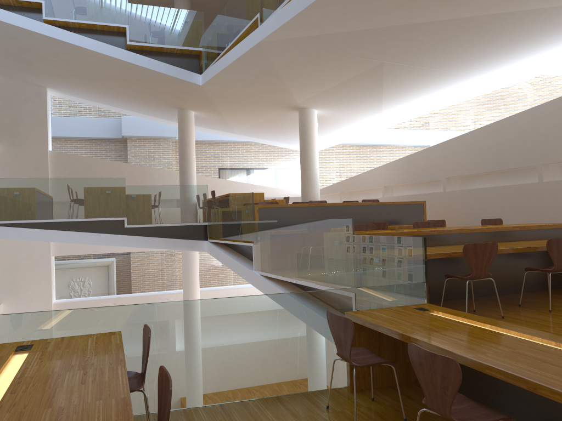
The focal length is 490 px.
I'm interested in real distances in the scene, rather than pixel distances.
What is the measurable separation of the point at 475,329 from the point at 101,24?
897 centimetres

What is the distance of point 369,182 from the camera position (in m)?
12.0

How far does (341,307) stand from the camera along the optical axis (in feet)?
12.5

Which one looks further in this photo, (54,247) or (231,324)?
(54,247)

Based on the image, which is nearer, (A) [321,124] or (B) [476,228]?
(B) [476,228]

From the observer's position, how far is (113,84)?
11301 millimetres

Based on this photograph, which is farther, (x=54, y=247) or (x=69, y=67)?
(x=54, y=247)

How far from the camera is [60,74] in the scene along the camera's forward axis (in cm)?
1132

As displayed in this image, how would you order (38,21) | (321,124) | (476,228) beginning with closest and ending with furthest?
(476,228), (38,21), (321,124)

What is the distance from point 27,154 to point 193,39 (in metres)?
5.96

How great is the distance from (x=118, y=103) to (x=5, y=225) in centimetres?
541

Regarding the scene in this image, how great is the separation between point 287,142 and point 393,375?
12.0 metres

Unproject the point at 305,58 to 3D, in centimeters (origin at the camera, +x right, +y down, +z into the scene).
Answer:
(38, -240, 767)

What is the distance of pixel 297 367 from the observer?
3703 mm

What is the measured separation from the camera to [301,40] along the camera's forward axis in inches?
273

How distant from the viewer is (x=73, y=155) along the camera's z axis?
13243mm

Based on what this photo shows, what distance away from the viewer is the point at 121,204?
30.8ft

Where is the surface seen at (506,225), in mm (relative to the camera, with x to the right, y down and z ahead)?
(2955, 190, 6368)

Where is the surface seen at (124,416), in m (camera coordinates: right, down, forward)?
(-0.60, 0.79, 1.85)

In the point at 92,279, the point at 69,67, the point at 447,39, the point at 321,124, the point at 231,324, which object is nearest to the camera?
the point at 231,324

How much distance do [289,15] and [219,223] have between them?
4.27m

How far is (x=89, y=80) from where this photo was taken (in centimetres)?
1136

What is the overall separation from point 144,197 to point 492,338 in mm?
7819
